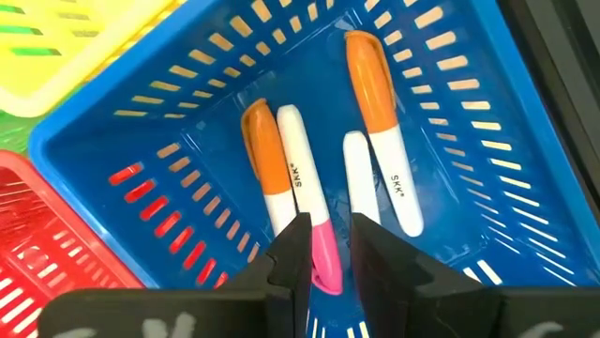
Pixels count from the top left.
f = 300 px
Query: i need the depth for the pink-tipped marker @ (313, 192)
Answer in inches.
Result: Depth: 5.0in.
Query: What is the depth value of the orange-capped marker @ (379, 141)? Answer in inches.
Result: Approximately 4.7in.
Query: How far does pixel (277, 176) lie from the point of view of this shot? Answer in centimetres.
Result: Close to 12.4cm.
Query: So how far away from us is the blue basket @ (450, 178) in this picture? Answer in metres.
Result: Roughly 0.132m from the viewpoint.
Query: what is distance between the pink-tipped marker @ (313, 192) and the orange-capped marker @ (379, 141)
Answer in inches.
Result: 1.3in or so.
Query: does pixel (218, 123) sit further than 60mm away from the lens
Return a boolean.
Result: True
